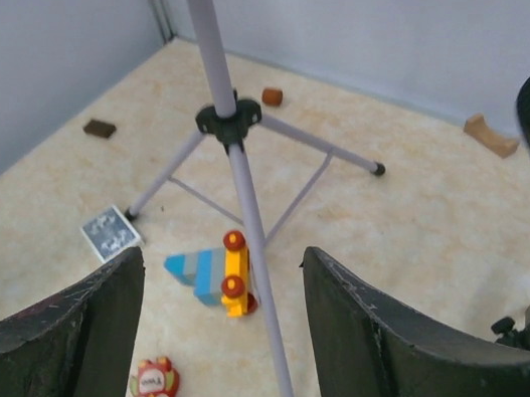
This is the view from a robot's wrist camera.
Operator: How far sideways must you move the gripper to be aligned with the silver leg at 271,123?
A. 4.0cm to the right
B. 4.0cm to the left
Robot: A.
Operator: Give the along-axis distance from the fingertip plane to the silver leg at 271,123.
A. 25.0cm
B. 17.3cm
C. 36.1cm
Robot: A.
